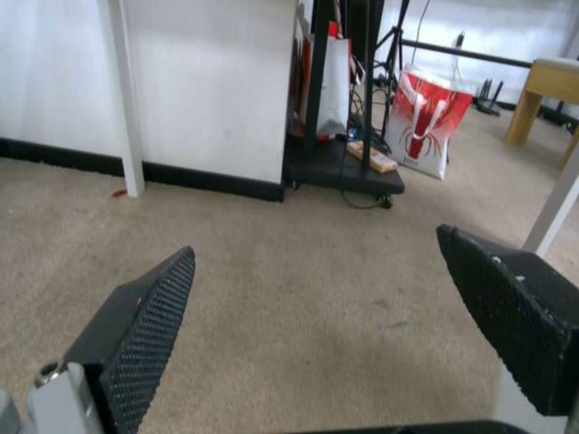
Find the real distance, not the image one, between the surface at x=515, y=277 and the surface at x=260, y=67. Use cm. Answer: 77.9
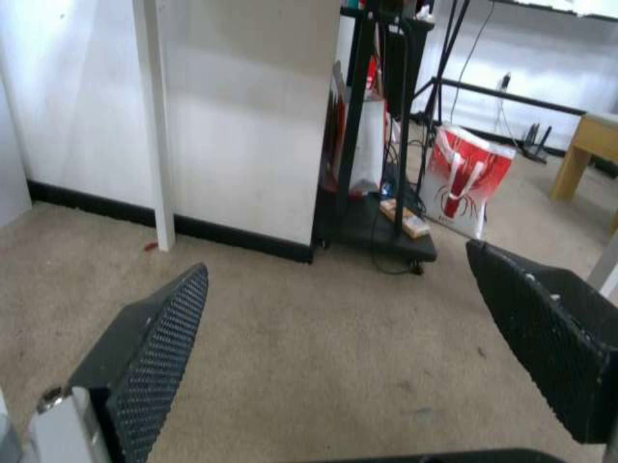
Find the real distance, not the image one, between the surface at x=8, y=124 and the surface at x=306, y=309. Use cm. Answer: 90.2
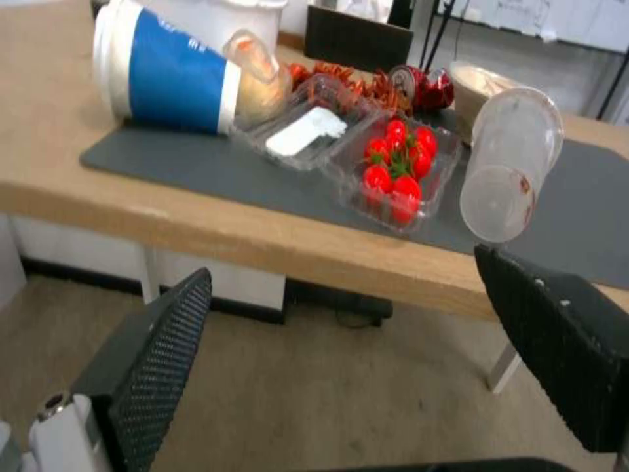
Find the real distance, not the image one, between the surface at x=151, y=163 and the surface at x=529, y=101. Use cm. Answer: 35.0
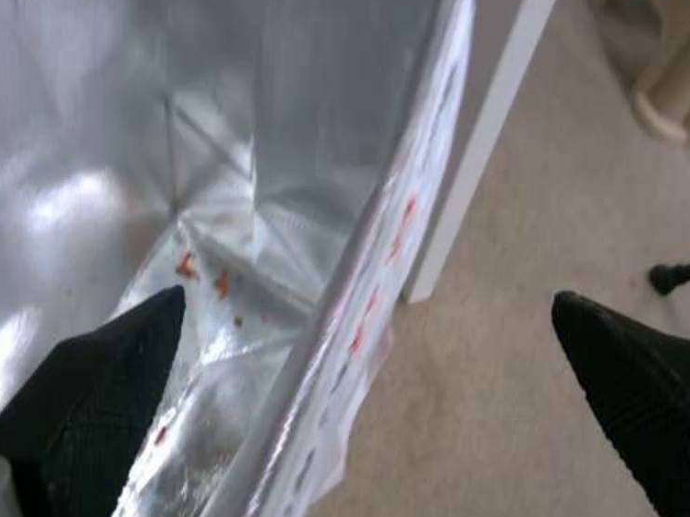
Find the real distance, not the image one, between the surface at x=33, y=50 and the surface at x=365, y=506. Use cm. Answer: 31.9
